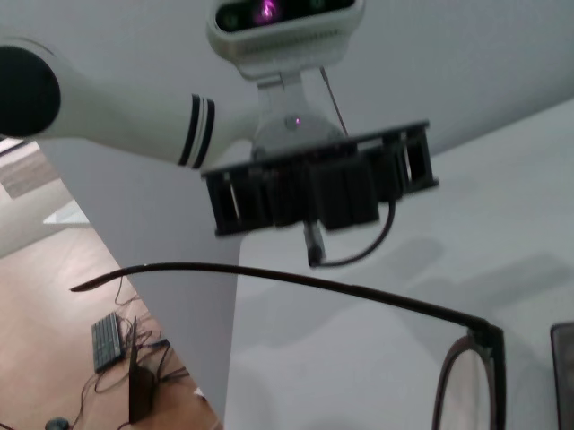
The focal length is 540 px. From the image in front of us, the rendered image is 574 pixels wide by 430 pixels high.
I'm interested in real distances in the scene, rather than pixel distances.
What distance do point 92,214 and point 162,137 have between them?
35.6 centimetres

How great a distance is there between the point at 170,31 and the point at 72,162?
0.701 ft

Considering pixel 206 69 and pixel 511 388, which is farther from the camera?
pixel 206 69

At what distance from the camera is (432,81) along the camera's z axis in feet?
2.765

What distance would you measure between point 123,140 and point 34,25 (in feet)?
1.059

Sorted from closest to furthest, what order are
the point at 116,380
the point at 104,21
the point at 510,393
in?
1. the point at 510,393
2. the point at 104,21
3. the point at 116,380

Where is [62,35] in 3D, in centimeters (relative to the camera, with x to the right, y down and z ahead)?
(-27.9, -21.9, 66.3)

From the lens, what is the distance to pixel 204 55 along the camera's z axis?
70.5 centimetres

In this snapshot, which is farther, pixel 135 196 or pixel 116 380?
pixel 116 380

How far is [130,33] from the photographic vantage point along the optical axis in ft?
2.219

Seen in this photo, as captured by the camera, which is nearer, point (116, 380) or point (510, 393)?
point (510, 393)

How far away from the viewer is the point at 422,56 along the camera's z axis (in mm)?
818

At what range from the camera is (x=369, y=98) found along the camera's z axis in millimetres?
838

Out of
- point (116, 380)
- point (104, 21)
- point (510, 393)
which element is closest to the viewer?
point (510, 393)

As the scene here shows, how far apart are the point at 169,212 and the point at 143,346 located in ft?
4.517

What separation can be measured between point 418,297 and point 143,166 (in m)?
0.400

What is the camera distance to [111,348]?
6.721 ft

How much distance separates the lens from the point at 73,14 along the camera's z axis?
65.6 centimetres

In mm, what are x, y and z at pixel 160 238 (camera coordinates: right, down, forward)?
(-193, 33, 794)

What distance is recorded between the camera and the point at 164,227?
0.787 meters

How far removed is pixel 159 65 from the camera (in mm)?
700

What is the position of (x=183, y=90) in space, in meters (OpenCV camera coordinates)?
(-0.145, -0.167, 0.722)

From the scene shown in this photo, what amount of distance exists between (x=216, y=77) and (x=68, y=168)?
229 mm
